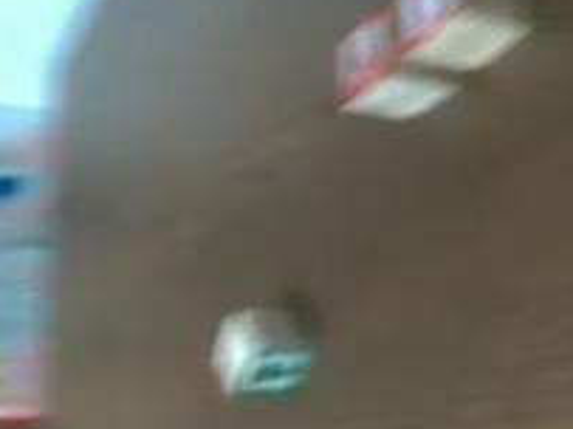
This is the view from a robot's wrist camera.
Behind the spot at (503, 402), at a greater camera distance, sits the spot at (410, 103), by 6 centimetres.
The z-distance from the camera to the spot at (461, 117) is 33 centimetres.
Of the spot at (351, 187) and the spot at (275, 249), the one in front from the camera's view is the spot at (351, 187).
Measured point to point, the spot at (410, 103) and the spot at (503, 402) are 12 centimetres apart.
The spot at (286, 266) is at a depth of 46 centimetres.
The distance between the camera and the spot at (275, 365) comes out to 43 centimetres.
